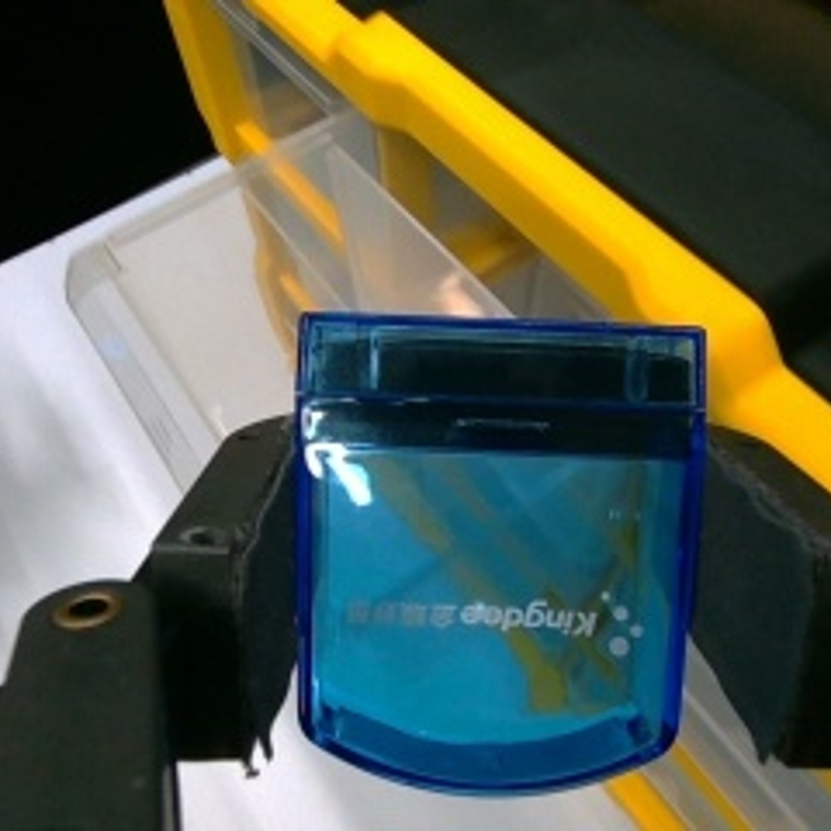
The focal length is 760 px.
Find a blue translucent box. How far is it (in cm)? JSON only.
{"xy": [500, 683], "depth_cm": 8.7}
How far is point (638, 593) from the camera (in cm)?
8.8
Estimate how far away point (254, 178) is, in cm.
20.5
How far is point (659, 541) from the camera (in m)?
0.09
